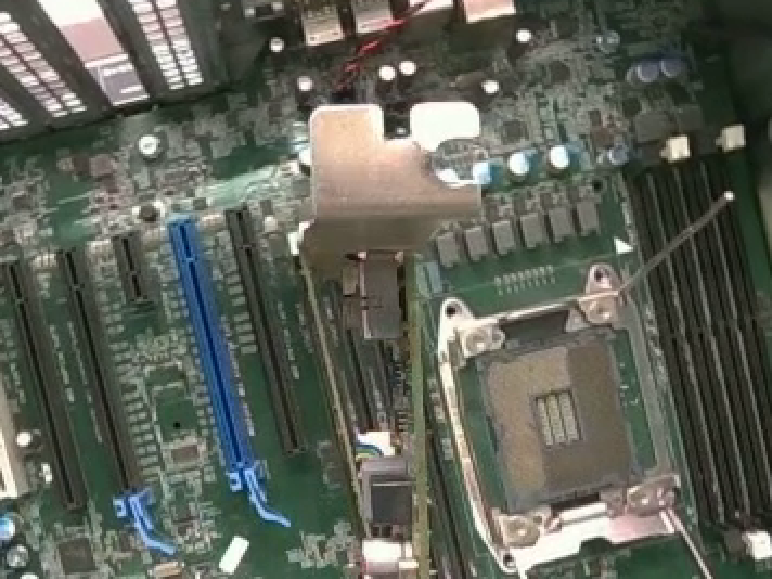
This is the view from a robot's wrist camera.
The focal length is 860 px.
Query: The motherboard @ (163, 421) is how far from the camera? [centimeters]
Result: 30.8
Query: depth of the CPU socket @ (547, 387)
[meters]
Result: 0.311
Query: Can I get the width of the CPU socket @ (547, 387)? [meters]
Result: 0.077
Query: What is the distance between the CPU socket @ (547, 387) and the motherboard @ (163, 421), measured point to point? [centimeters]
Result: 14.0
